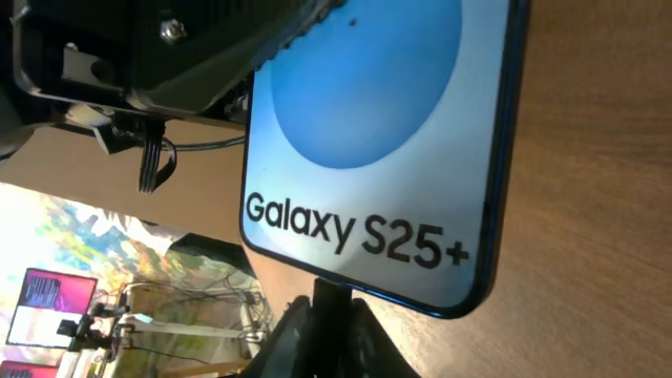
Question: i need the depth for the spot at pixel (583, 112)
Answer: 26.8 cm

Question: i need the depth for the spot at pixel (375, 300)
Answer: 38.7 cm

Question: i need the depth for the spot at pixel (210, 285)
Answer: 258.4 cm

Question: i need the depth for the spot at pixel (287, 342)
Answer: 6.6 cm

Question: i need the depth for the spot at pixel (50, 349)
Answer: 203.2 cm

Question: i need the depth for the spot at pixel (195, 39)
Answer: 9.6 cm

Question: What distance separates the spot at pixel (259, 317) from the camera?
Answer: 242.3 cm

